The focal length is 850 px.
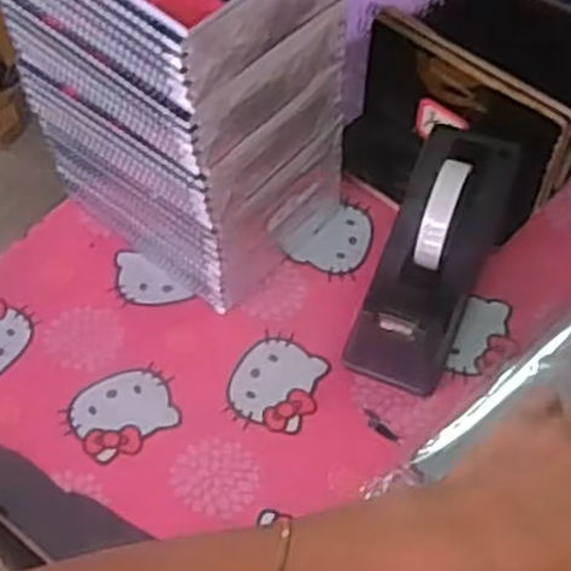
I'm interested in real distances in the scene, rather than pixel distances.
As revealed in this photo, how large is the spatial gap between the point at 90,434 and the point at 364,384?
22.3 cm

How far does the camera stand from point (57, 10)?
58.9 cm

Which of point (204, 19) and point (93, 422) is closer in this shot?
point (204, 19)

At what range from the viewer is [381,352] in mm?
641

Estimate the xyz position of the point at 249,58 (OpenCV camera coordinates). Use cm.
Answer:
(-2.4, -15.0, 57.3)

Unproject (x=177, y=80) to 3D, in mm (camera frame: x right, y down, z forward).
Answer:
(-67, -127, 539)

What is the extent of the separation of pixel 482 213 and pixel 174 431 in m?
0.31

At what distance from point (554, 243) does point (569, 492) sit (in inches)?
18.56

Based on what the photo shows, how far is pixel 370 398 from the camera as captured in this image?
0.68m

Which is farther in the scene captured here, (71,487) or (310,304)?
(310,304)

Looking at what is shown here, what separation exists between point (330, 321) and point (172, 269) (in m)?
0.15

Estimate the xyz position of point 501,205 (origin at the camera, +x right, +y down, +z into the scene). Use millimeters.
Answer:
(181, -67, 722)

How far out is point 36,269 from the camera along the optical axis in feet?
2.53

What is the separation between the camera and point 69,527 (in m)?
0.63

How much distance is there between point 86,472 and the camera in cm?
64.7

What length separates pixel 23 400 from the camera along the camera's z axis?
0.69 metres

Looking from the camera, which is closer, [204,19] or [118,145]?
[204,19]

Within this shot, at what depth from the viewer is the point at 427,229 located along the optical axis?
0.65 metres

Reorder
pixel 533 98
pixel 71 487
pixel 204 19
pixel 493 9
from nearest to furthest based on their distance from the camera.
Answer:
pixel 204 19, pixel 71 487, pixel 533 98, pixel 493 9

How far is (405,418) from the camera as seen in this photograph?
2.210 ft

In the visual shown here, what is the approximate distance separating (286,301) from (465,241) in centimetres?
16.3

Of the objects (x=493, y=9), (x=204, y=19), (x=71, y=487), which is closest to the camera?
(x=204, y=19)

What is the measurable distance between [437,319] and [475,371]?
0.261 ft
